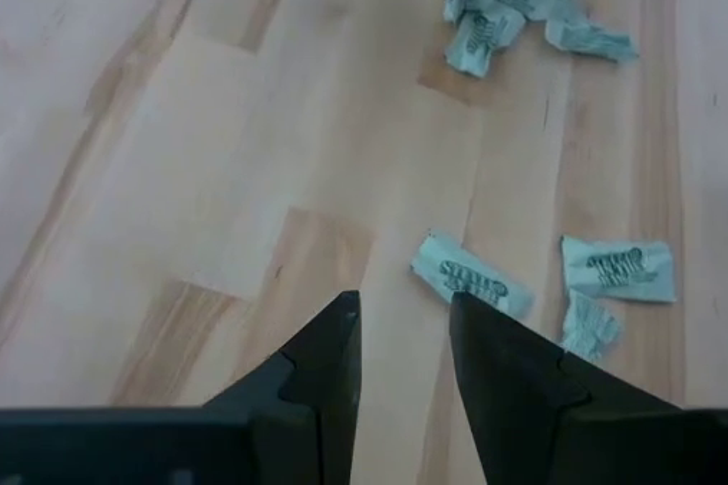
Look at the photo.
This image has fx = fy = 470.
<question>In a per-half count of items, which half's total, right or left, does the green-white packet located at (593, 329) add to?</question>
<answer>right</answer>
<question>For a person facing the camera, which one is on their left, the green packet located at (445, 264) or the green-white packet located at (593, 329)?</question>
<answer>the green-white packet</answer>
